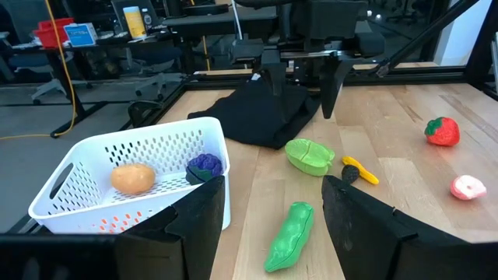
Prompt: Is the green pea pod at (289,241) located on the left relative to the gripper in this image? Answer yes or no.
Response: no

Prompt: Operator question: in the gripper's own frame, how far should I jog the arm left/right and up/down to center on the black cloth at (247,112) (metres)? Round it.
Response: left: 0.02 metres and down: 0.06 metres

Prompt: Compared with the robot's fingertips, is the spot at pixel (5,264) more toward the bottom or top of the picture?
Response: bottom

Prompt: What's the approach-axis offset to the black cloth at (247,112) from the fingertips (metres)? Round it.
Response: roughly 0.41 metres

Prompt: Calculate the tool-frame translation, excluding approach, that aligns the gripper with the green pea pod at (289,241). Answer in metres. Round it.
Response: right: 0.03 metres and down: 0.12 metres

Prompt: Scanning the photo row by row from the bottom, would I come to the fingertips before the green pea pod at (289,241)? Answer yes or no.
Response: no

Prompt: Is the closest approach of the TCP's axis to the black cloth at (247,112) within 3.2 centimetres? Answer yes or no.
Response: no

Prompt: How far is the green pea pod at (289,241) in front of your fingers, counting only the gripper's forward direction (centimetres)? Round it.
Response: roughly 10 centimetres

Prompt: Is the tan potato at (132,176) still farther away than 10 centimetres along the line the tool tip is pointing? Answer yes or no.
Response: yes

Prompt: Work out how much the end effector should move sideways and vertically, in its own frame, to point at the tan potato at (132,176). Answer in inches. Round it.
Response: left: 7 inches and down: 4 inches

